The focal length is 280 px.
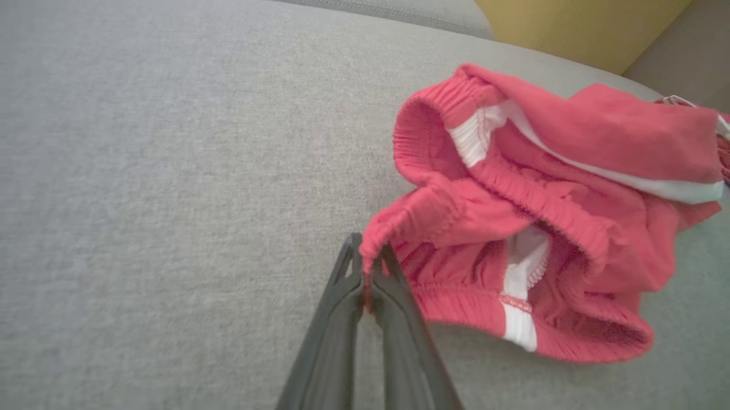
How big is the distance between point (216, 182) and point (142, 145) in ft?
0.140

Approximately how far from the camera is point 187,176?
0.425ft

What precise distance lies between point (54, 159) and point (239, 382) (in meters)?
0.132

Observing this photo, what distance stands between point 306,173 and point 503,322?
0.111 meters

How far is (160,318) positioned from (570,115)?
0.177 m

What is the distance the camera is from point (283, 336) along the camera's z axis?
0.106 metres

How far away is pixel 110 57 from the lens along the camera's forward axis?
165mm

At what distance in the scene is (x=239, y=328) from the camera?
10.4 cm

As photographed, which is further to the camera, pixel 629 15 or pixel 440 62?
pixel 629 15

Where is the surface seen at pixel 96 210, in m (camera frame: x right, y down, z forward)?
(-0.113, -0.003, 0.112)

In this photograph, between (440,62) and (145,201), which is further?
(440,62)

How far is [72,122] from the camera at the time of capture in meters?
0.132

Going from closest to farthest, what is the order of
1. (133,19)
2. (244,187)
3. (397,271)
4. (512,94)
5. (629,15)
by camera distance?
(397,271), (512,94), (244,187), (133,19), (629,15)

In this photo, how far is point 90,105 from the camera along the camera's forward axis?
140 millimetres

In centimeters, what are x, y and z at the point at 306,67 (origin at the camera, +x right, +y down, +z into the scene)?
(-4.2, -10.9, 20.0)

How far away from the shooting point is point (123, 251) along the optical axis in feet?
0.350

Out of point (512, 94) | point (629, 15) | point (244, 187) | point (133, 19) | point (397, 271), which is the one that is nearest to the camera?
point (397, 271)

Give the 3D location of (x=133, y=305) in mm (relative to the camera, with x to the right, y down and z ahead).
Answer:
(-84, 32, 99)

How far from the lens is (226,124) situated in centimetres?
15.2

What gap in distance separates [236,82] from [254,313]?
0.145 meters

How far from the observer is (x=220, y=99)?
6.36 inches

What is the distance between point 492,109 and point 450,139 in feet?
0.069

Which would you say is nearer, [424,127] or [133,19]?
[424,127]
